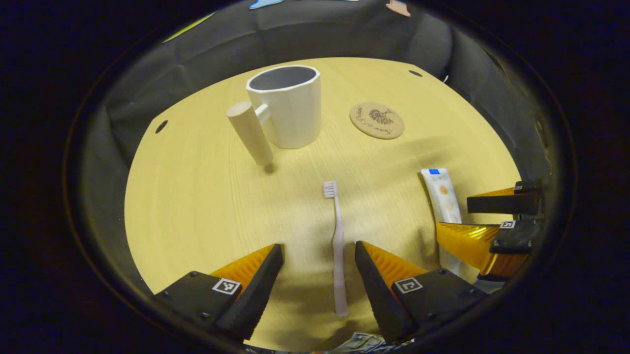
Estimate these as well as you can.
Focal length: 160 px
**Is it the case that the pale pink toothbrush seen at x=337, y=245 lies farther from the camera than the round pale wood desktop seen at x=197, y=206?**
no

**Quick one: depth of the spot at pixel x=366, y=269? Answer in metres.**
0.104

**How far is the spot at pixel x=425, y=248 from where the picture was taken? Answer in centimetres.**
14.3

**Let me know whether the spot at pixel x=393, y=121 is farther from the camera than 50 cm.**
no

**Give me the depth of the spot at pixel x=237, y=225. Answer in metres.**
0.167

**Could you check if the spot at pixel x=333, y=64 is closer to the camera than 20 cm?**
no

